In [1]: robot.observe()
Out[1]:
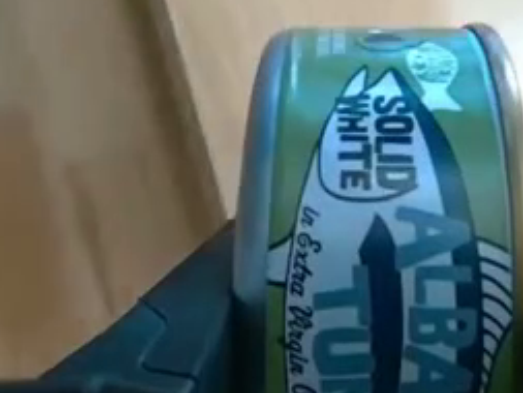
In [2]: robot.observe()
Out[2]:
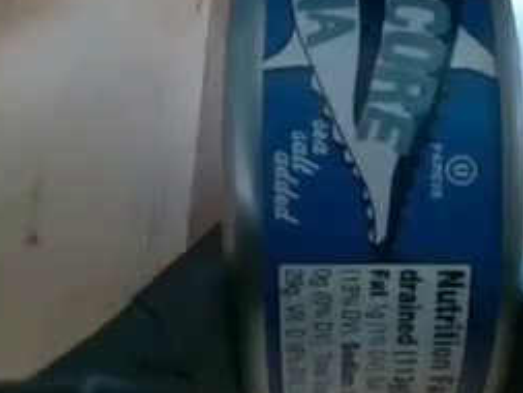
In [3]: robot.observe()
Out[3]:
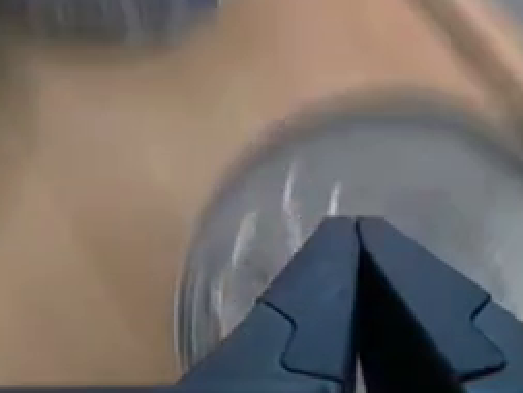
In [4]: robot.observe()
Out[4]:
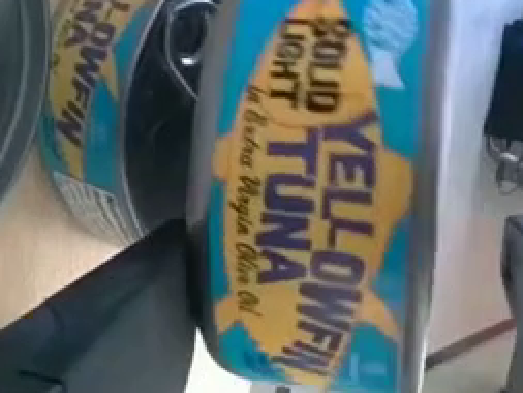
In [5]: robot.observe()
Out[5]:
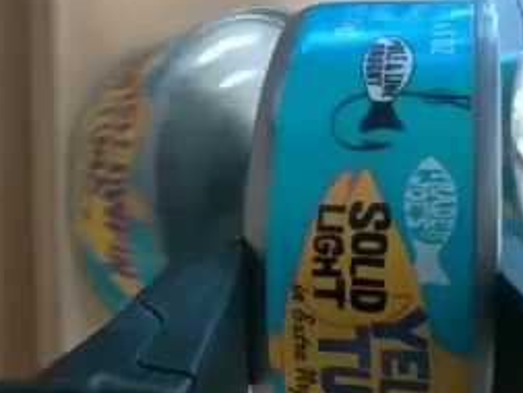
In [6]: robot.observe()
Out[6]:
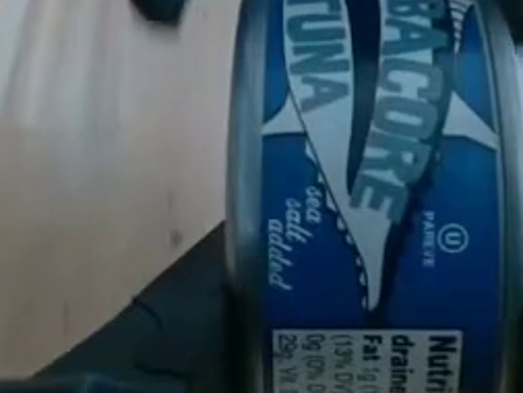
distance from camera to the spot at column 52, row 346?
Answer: Approx. 14.6 cm.
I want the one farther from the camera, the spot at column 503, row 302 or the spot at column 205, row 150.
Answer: The spot at column 205, row 150.
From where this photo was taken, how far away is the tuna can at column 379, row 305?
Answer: Approx. 7.6 cm.
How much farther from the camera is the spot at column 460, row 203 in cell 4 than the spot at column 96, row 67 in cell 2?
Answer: 234.1 cm.
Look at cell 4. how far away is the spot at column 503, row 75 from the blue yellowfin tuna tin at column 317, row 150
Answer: Approx. 258.9 cm.
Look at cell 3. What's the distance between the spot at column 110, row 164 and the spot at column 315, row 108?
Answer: Approx. 5.3 cm.
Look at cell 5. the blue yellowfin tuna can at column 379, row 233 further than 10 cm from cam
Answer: No.
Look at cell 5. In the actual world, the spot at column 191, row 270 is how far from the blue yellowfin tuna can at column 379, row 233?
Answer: Approx. 2.4 cm.
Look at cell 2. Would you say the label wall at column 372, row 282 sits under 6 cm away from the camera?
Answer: No.
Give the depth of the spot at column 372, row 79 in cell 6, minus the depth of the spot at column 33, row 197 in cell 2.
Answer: -6.3 cm.
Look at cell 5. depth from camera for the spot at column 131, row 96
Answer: Approx. 14.1 cm.
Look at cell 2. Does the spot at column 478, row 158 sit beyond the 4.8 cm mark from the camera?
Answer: Yes.
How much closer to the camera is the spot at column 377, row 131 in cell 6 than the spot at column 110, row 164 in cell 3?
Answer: 9.3 cm.
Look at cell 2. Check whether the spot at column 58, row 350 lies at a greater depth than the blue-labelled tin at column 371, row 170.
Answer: Yes.
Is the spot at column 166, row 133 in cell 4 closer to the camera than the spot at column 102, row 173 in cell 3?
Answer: Yes.
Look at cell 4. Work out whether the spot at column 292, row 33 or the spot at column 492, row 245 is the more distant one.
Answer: The spot at column 492, row 245.
